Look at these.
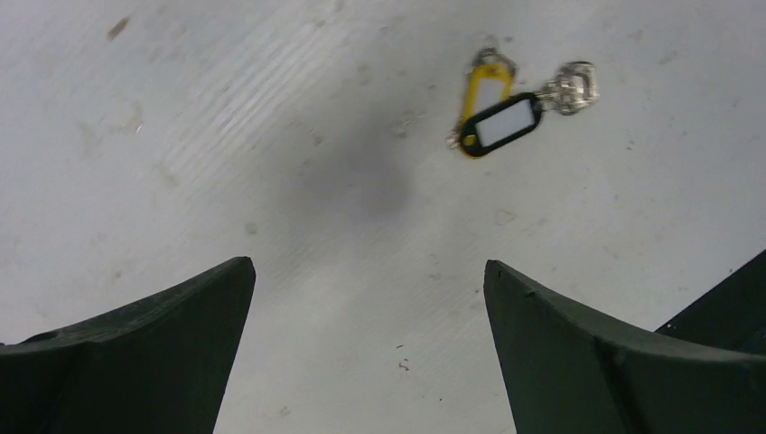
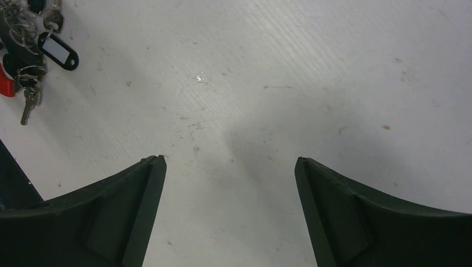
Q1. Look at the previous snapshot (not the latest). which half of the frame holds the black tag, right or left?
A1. right

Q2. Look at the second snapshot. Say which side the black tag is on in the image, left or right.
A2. left

